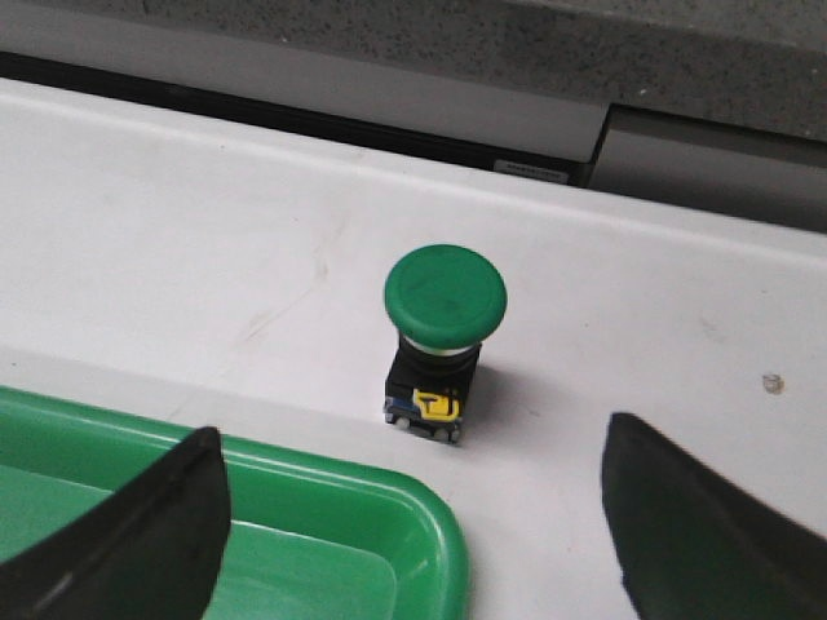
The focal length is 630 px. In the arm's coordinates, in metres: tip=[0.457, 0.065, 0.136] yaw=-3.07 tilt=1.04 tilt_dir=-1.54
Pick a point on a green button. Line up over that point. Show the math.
Green button: at (443, 289)
Where the gripper would land: (410, 609)
Error right in the image ≈ 0.009 m
Error up in the image ≈ 0.075 m
Image right, in the arm's axes = (cos(yaw), sin(yaw)) = (cos(-3.07), sin(-3.07)) = (-0.997, -0.072)
Image up, in the arm's axes = (-sin(yaw), cos(yaw)) = (0.072, -0.997)
Move = error right * image right + error up * image up = 0.009 * (-0.997, -0.072) + 0.075 * (0.072, -0.997) = (-0.004, -0.075) m
Target = tip + move = (0.457, 0.065) + (-0.004, -0.075) = (0.453, -0.010) m
Length of the move = sqrt((-0.004)^2 + (-0.075)^2) = 0.075 m
Lined up to begin with (within 0.02 m)? 0.075 >= 0.02, so no
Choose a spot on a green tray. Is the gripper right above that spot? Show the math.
Green tray: at (337, 539)
Where the gripper would land: (410, 609)
Error right in the image ≈ -0.024 m
Error up in the image ≈ 0.025 m
Image right, in the arm's axes = (cos(yaw), sin(yaw)) = (cos(-3.07), sin(-3.07)) = (-0.997, -0.072)
Image up, in the arm's axes = (-sin(yaw), cos(yaw)) = (0.072, -0.997)
Move = error right * image right + error up * image up = -0.024 * (-0.997, -0.072) + 0.025 * (0.072, -0.997) = (0.026, -0.023) m
Target = tip + move = (0.457, 0.065) + (0.026, -0.023) = (0.483, 0.042) m
Length of the move = sqrt(0.026^2 + (-0.023)^2) = 0.035 m
Lined up (within 0.02 m)? 0.035 >= 0.02, so no
